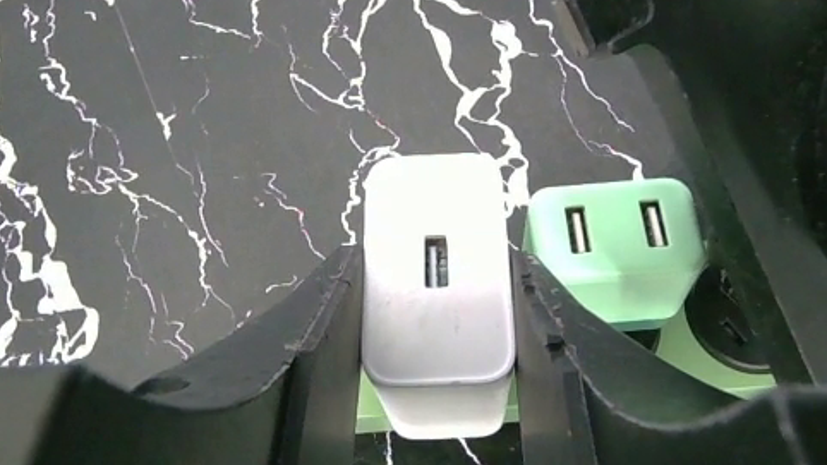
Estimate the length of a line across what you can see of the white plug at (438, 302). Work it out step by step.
Actual size ≈ 6.5 cm
Edges: (438, 155), (438, 438)
Size in the image = 438 - 155 = 283 px
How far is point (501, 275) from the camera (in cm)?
13.5
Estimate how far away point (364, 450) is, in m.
0.23
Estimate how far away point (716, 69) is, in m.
0.09
